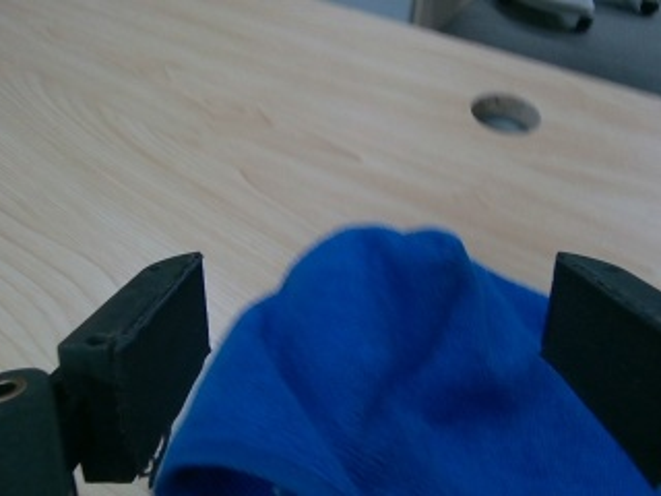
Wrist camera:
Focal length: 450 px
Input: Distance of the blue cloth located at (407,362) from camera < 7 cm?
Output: No
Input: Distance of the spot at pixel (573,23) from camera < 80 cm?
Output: No
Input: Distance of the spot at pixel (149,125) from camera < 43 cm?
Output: Yes
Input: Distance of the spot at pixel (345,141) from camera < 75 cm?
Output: Yes
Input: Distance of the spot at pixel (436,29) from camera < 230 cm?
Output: Yes
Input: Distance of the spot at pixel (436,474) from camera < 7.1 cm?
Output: No
